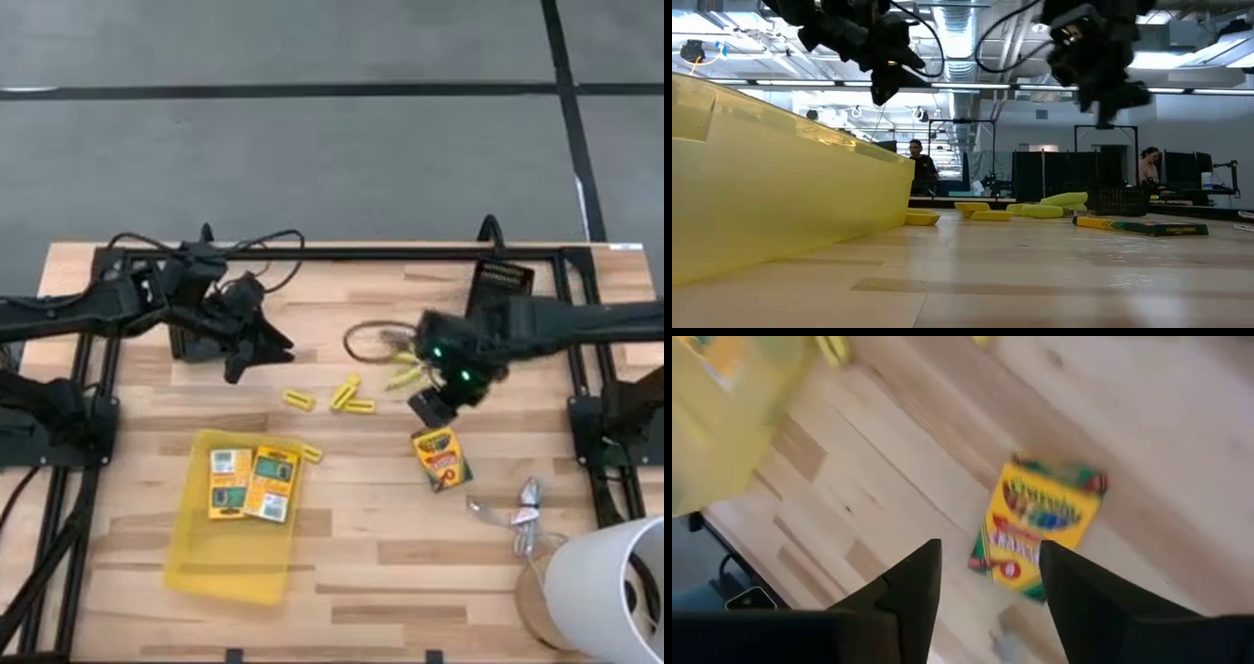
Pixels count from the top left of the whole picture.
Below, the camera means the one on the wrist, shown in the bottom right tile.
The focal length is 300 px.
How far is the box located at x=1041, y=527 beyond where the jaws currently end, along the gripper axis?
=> Around 0.103 meters to go.
